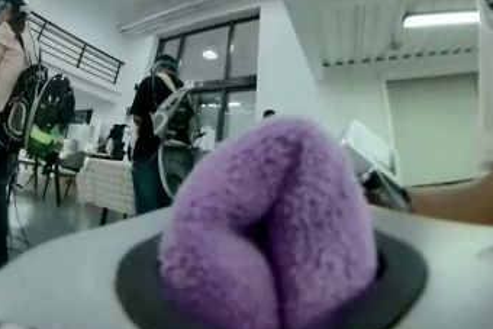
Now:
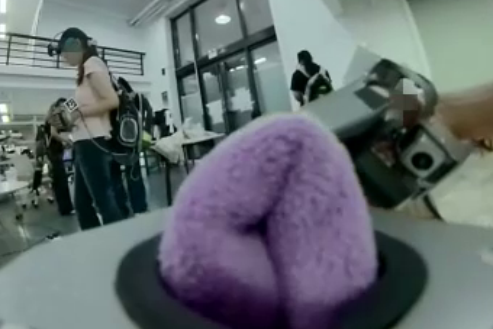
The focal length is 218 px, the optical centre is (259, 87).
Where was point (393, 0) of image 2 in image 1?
[373, 80]
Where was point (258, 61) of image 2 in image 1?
[232, 104]
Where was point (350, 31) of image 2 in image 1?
[326, 98]
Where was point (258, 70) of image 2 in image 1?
[230, 113]
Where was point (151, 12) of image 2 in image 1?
[144, 26]
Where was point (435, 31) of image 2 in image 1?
[407, 116]
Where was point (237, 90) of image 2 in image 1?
[203, 127]
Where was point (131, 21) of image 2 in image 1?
[122, 27]
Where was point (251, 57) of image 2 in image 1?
[226, 98]
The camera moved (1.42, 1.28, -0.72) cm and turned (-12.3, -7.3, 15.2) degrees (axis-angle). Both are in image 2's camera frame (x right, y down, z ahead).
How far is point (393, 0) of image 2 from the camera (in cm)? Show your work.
Match in image 1: (373, 80)
Lens distortion: too large to triangulate
Depth by eye ≈ 323.7 cm
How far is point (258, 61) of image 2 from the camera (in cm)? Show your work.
Match in image 1: (232, 104)
Lens distortion: small
Without the rotation = (232, 104) rotated by (12.3, 7.3, -15.2) degrees = (259, 60)
Disparity in x = 259 − 258 = 1 px, too small to triangulate
Depth by eye ≈ 503.6 cm
